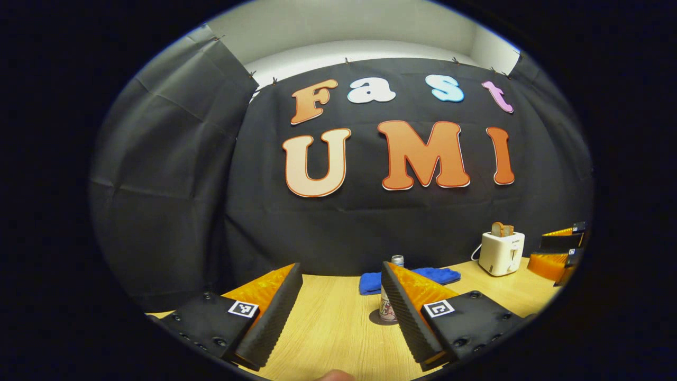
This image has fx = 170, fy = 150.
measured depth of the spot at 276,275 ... 11.7 centimeters
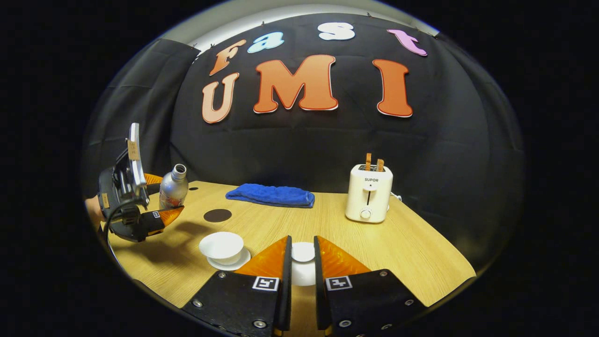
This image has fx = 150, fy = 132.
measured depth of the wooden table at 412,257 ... 19.6 centimeters
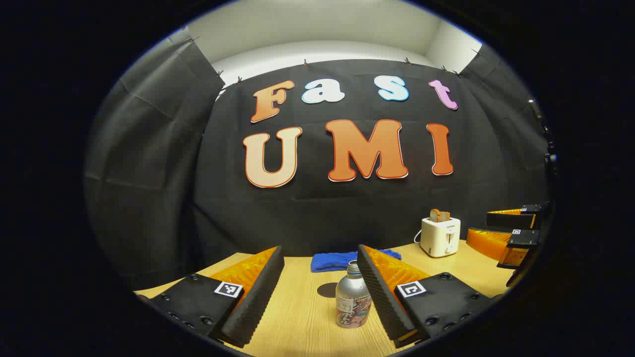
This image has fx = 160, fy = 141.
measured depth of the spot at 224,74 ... 99.8 centimeters
